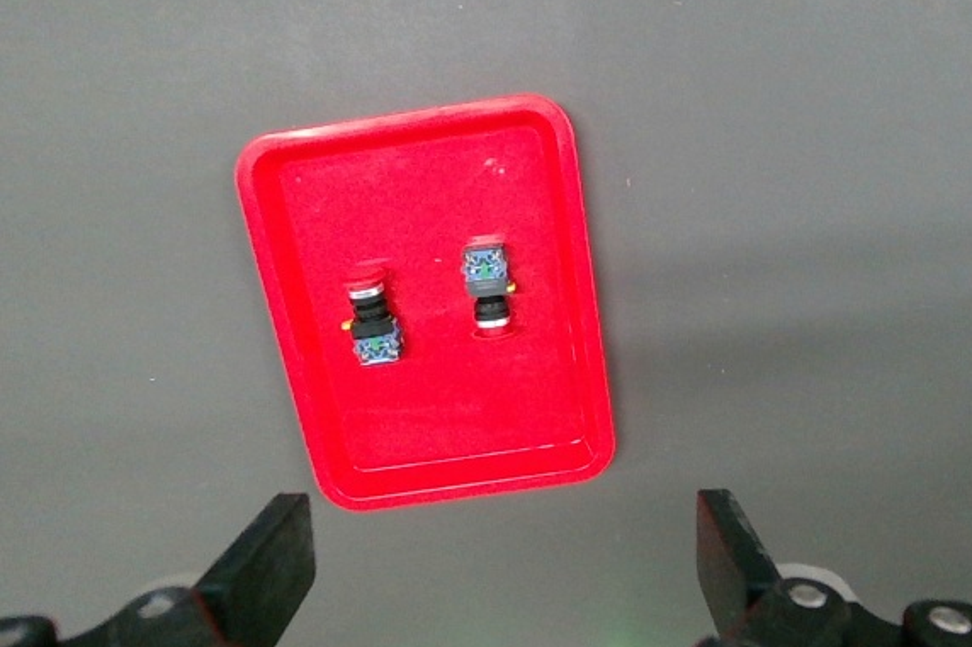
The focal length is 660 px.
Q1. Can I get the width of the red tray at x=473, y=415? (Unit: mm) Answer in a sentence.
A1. My estimate is 263 millimeters.

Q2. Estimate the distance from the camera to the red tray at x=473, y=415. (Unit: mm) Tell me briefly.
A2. 590 millimeters from the camera.

